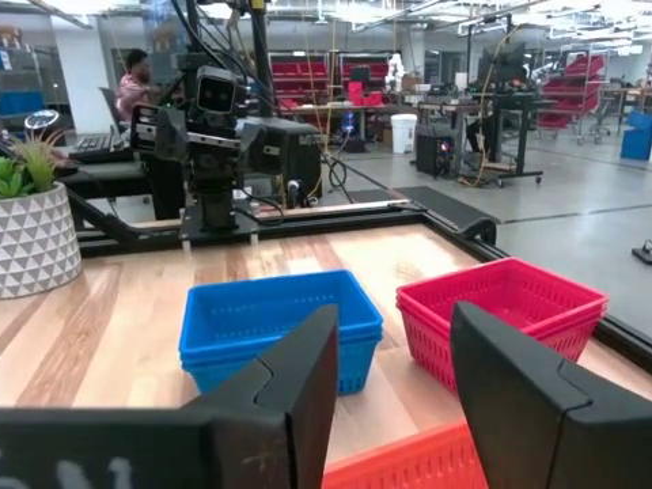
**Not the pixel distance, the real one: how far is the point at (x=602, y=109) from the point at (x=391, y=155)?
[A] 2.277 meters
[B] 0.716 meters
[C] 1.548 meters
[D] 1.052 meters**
A

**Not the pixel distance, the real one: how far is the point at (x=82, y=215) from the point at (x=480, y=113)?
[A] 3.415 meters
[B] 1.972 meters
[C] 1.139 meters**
A

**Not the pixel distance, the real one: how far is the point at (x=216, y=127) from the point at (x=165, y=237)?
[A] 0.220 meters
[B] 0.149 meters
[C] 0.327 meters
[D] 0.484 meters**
A

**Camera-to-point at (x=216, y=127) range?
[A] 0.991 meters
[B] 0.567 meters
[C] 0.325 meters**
B

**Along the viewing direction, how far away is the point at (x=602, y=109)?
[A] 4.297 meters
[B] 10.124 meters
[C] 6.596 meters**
A

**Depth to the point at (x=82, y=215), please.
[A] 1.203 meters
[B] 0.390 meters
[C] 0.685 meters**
C

